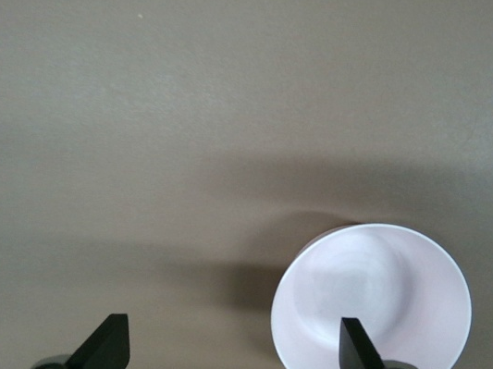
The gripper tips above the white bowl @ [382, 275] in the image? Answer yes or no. no
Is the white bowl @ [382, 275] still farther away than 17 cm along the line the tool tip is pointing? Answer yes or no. no
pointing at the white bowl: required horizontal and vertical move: 9.9 cm to the right; 0.3 cm up
